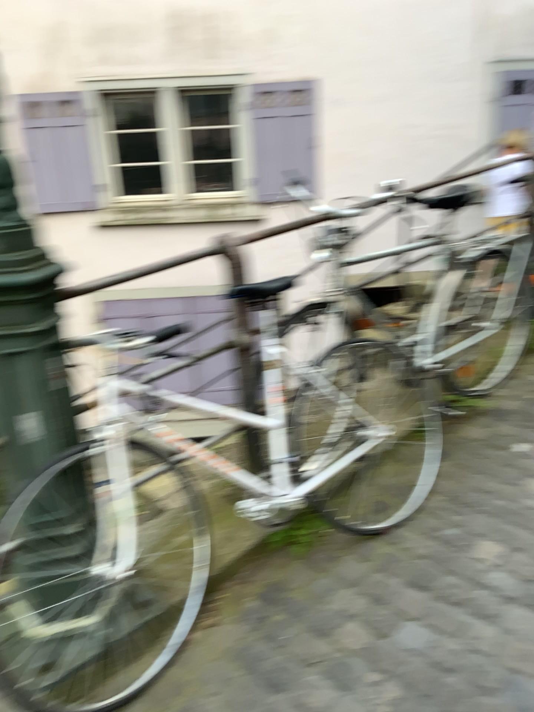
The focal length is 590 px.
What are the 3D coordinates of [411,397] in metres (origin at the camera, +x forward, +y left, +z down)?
(2.81, -0.68, 0.21)

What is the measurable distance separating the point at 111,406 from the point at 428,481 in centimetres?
130

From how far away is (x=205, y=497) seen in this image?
2.18 m

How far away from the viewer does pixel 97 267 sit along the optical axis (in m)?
1.55

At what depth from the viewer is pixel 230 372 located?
1.97 meters

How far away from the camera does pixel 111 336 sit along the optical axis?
143 cm

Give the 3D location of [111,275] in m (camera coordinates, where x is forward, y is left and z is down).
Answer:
(1.57, 0.42, -0.21)

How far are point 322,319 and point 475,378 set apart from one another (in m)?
1.18

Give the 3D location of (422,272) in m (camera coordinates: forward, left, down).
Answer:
(2.52, -0.66, -0.35)

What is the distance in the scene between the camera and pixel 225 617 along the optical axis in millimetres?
1745

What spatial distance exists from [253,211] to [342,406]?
716mm

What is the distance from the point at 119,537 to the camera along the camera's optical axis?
1575mm

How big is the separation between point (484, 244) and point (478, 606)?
5.38ft

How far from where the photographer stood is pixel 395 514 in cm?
209

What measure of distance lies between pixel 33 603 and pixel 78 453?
0.41m

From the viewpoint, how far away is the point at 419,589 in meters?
1.79

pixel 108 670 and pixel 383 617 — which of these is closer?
pixel 108 670

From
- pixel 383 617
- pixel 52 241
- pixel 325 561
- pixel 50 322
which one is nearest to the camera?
pixel 50 322

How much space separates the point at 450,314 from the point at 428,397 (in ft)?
1.34

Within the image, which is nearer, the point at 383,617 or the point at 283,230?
the point at 383,617

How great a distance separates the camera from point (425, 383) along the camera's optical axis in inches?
112

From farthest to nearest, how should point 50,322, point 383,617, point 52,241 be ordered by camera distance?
point 383,617 → point 52,241 → point 50,322
